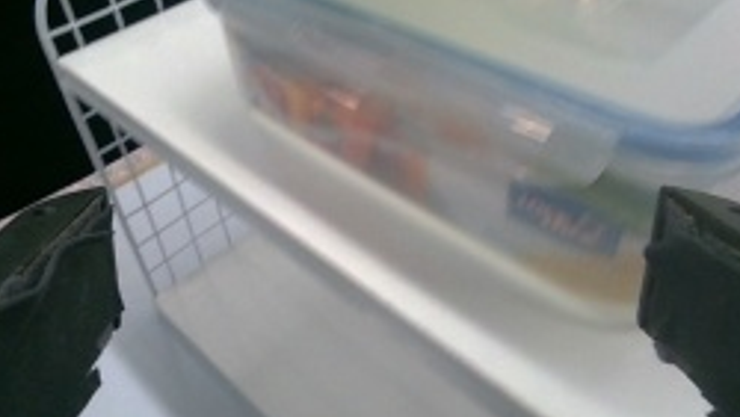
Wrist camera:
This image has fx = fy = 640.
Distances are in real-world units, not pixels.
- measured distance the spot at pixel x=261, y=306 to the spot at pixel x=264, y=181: 21.1 cm
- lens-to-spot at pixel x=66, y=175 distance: 129.4 cm
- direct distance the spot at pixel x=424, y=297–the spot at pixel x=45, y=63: 121.5 cm
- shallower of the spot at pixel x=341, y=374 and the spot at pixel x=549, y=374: The spot at pixel x=549, y=374
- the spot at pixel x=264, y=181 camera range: 23.6 cm
